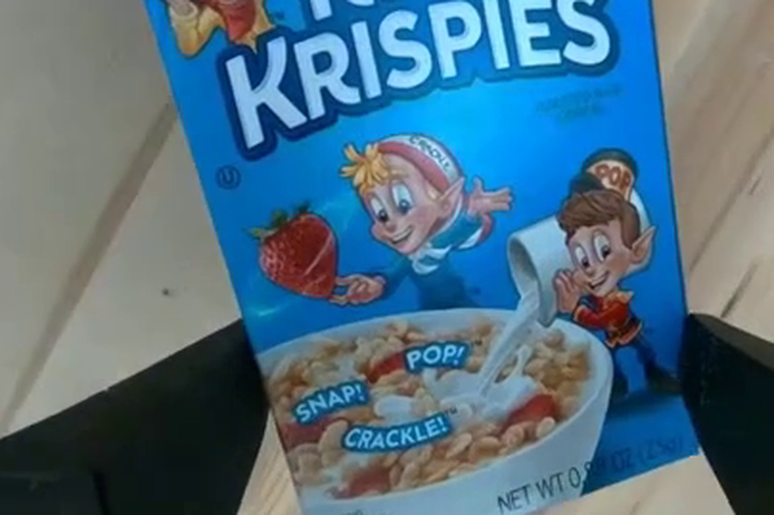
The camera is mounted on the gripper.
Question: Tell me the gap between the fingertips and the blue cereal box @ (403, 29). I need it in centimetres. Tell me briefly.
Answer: I'd put it at 5.5cm.

